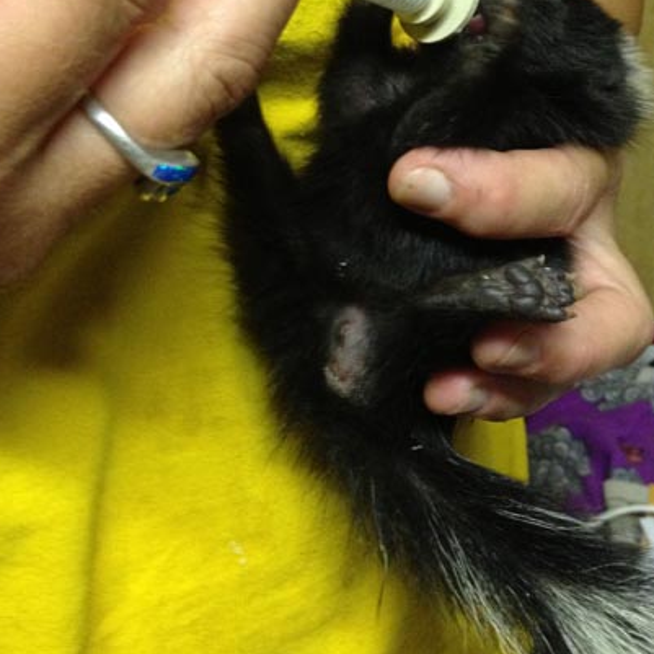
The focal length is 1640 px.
Query: How long does the silver ring at (144,157) measure from end to end?
1) 14mm
2) 26mm
Result: 2
Query: Let me know the depth of the silver ring at (144,157).
1) 839mm
2) 522mm
3) 324mm
4) 1350mm
Result: 3
Query: i need the depth for the baby skunk at (428,309)
1) 876mm
2) 499mm
Result: 2
